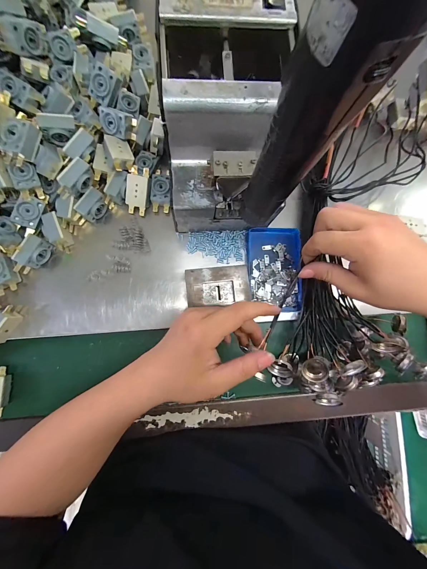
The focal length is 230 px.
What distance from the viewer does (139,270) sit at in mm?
305

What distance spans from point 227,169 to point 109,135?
0.169 metres

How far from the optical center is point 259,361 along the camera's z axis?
0.687ft

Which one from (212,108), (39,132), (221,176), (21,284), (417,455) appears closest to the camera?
(212,108)

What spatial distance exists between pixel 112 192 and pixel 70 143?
6.5 centimetres

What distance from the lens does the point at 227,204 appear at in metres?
0.254

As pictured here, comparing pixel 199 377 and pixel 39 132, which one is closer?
pixel 199 377

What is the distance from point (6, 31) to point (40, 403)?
42.9cm

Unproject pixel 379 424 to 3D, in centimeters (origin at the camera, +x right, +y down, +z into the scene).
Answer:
(64.1, 53.8, 89.5)

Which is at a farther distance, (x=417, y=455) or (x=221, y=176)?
(x=417, y=455)

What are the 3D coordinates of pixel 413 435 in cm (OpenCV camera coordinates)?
(102.4, 77.0, 118.8)

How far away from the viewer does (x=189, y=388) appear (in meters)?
0.211

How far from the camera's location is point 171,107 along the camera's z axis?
0.189m

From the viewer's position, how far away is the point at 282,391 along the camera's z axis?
326 millimetres

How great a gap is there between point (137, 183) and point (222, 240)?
5.15 inches

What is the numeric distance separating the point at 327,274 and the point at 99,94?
345 mm

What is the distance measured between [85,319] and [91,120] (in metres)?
0.246

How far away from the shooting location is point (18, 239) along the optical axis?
0.271m

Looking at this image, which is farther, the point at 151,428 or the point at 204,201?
the point at 151,428

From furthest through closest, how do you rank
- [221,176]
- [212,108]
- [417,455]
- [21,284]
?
1. [417,455]
2. [21,284]
3. [221,176]
4. [212,108]

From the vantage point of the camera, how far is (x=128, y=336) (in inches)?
12.47

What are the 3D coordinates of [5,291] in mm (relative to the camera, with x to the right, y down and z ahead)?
(-256, 9, 285)

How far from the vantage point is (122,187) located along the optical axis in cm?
29.6
